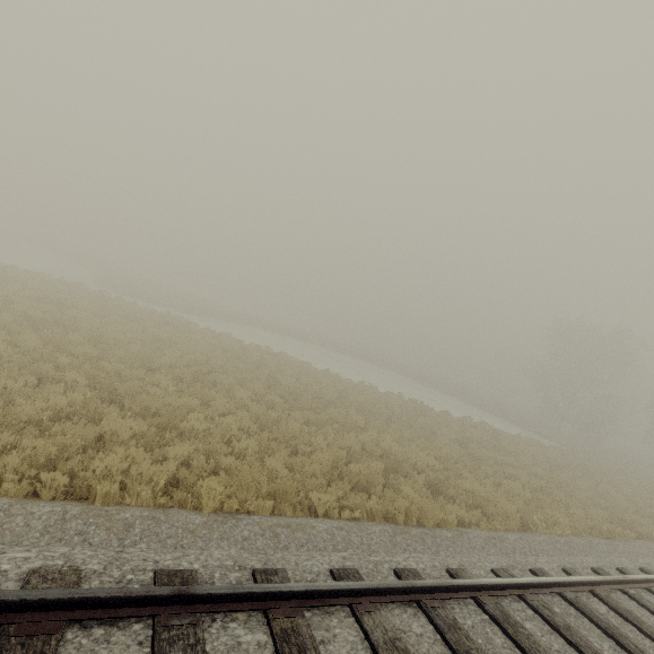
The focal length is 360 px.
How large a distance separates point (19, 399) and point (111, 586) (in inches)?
216

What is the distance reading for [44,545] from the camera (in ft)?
12.8

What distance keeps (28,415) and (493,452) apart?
16.7 metres

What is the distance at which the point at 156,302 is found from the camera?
1334 inches

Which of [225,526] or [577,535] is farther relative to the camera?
[577,535]

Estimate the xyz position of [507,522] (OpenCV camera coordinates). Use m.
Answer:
(4.76, 5.16, 9.53)

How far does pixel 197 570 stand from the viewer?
4.06m

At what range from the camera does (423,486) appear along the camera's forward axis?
9930 millimetres

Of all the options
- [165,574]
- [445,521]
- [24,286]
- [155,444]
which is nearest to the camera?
[165,574]

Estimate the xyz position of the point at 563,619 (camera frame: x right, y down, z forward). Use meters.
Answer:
(3.53, 4.38, 5.43)

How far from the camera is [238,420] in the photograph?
10.0 meters

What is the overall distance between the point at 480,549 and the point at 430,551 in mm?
1448

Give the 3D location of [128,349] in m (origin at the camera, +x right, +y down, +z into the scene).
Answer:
(-7.48, 0.87, 13.71)

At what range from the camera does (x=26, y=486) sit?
16.0 ft

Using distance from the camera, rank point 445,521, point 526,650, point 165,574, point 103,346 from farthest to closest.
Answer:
point 103,346
point 445,521
point 526,650
point 165,574

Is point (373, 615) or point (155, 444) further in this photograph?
point (155, 444)

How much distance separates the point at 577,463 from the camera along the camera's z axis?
2367 cm

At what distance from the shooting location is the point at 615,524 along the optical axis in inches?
465

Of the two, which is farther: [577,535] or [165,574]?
[577,535]

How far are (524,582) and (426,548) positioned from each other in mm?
1549

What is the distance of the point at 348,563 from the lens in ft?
16.7
